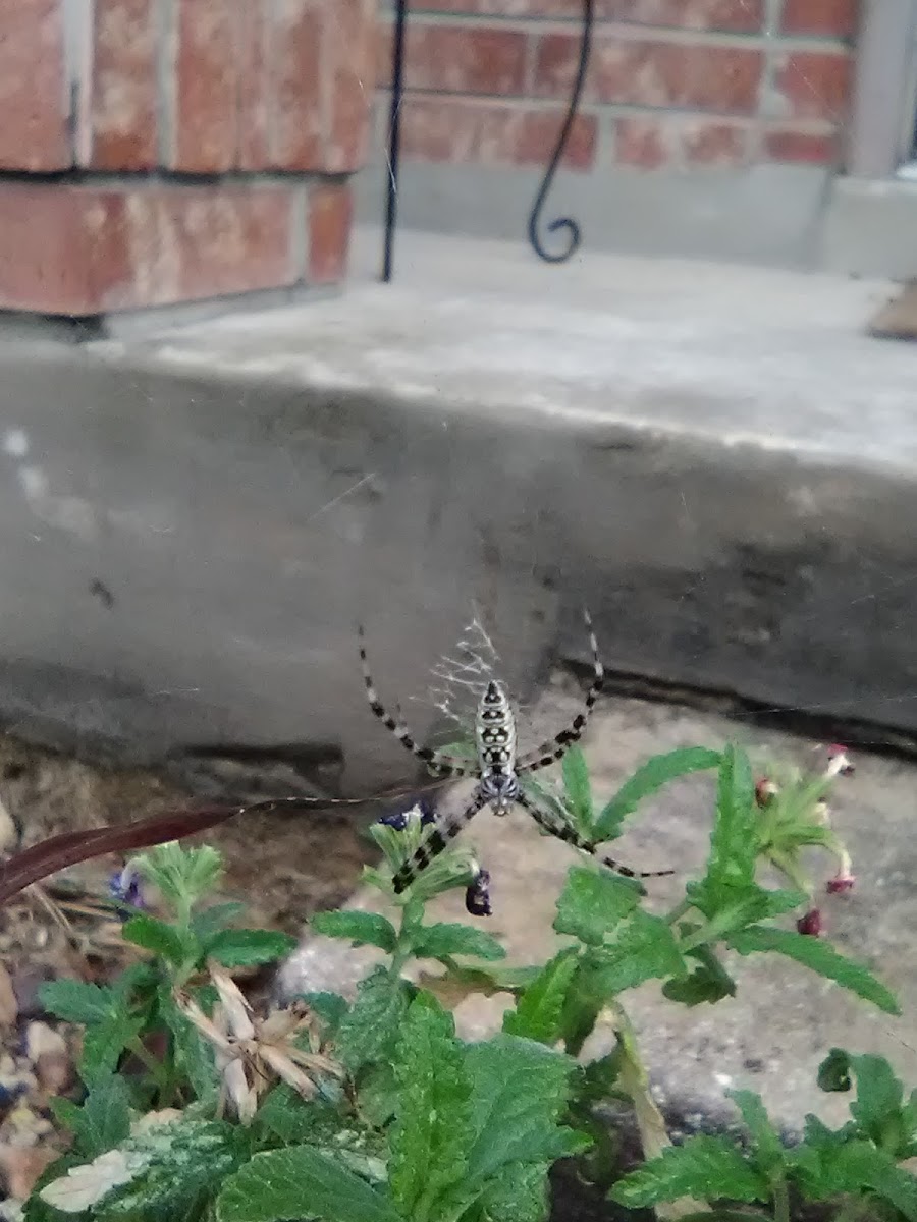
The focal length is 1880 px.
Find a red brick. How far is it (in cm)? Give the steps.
Position in the image: (654, 72)
Edges: (537, 62), (759, 81)
Span in the image = sqrt((759 - 537)^2 + (81 - 62)^2) = 223 px
Actual span ≈ 19.0 cm
Depth = focal length * actual span / span in the image = 1880 * 19.0 / 223 = 160.2 cm
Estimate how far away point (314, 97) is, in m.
1.152
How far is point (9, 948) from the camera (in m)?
0.979
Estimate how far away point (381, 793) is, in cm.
102.4
